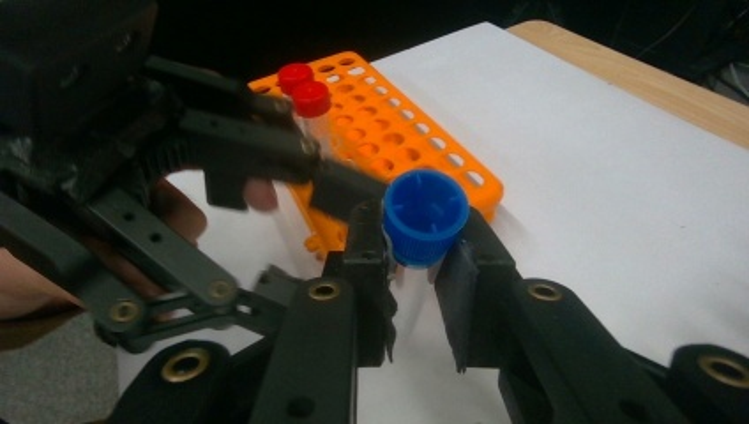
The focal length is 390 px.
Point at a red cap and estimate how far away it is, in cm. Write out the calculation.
Position in the image: (310, 94)
Opposite edges: (310, 82), (310, 117)
Size in the image = 117 - 82 = 35 px
True size ≈ 2.0 cm
Depth = focal length * true size / size in the image = 390 * 2.0 / 35 = 22.3 cm
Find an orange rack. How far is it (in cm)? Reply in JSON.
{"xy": [391, 142], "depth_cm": 30.3}
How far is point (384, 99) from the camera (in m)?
0.334
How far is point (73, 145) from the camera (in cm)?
11.6
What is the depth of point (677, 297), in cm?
24.1
